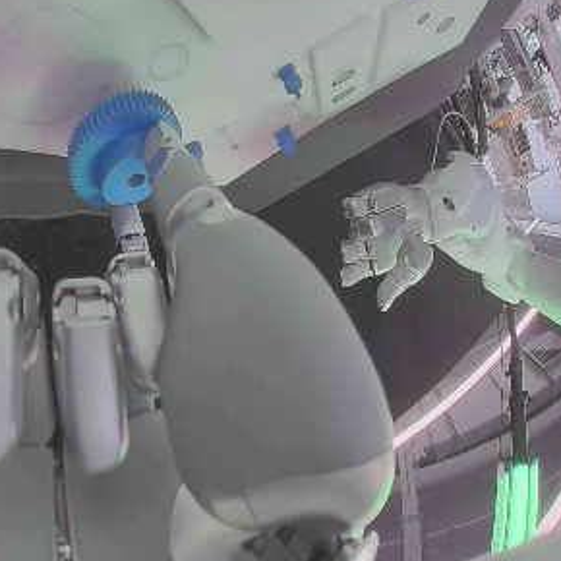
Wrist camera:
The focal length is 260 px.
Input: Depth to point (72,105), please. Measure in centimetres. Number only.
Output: 9
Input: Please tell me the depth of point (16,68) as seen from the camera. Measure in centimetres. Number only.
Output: 5
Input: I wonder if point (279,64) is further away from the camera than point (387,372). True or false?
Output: false
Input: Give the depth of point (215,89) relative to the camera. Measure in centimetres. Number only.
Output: 15
